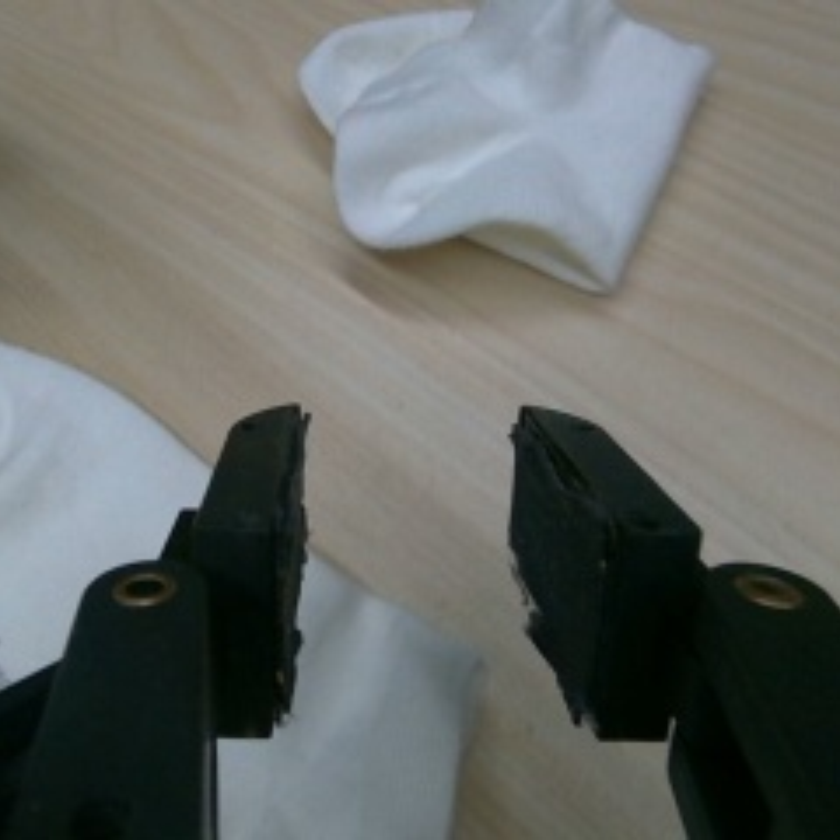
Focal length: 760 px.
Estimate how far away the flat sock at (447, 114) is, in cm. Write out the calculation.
Actual size ≈ 10.0 cm
Edges: (303, 84), (673, 162)
Size in the image = √((673 − 303)² + (162 − 84)²) = 378 px
Depth = focal length × actual size / size in the image = 760 × 10.0 / 378 = 20.1 cm
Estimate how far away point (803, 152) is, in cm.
19.7
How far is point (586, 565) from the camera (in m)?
0.075
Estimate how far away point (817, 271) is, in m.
0.180
